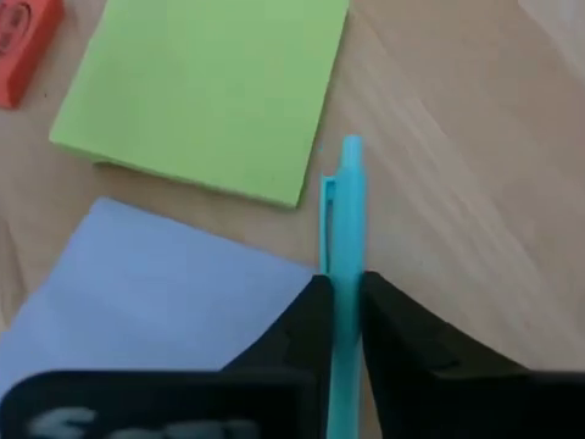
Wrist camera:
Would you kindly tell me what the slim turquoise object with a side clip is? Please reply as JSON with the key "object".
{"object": "pen"}

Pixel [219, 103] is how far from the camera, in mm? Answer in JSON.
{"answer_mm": 122}

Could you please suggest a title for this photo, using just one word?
Stationery

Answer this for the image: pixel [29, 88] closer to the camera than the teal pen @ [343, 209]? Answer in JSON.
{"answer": false}

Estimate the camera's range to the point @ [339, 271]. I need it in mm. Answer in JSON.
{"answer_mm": 104}

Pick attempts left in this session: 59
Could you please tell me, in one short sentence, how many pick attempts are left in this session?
There are 59 pick attempts left in this session.

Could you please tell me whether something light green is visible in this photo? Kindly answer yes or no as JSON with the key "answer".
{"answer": "yes"}

